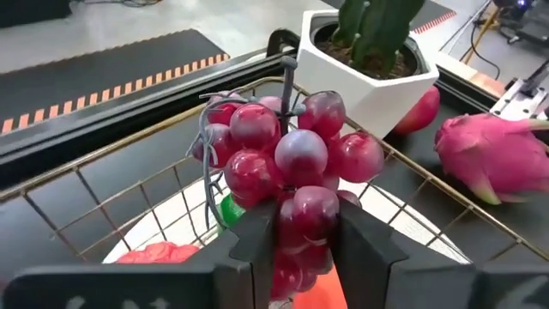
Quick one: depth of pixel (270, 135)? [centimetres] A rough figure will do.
10 centimetres
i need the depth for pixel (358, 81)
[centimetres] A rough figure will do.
22 centimetres
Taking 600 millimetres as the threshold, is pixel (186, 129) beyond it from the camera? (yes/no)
no
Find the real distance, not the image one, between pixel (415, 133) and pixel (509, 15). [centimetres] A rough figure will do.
384 centimetres
